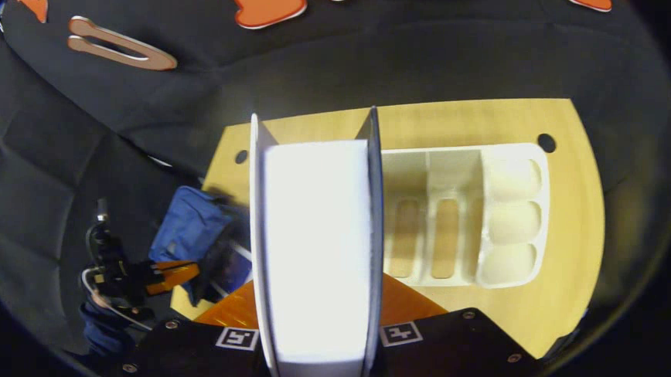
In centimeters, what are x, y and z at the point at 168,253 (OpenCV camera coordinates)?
(-46.0, 22.5, 56.1)

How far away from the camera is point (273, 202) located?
0.290ft

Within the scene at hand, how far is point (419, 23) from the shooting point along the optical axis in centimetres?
27.6

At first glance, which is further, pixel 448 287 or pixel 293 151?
pixel 448 287

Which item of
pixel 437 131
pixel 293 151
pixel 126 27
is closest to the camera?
pixel 293 151

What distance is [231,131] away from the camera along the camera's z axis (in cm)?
85.9

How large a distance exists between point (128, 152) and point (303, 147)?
1026 mm

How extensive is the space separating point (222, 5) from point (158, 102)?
48.4 cm

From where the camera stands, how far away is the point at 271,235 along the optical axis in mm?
87

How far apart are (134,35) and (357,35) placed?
0.45 meters

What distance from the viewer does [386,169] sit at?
0.41 meters

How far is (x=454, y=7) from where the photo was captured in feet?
0.73

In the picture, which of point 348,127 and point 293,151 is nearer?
point 293,151

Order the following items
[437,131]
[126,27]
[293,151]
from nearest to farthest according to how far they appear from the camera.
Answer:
1. [293,151]
2. [126,27]
3. [437,131]

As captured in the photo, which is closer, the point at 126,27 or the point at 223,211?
the point at 126,27

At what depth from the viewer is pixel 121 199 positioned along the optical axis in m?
0.74

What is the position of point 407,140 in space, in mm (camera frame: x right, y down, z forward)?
(172, -124, 553)

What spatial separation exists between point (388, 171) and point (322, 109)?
33.8 cm

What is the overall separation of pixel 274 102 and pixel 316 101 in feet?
0.40

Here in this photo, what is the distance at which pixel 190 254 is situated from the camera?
1.825 feet

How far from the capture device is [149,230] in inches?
36.10

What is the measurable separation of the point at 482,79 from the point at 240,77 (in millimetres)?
535

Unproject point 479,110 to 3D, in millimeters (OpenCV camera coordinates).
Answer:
(348, -195, 488)
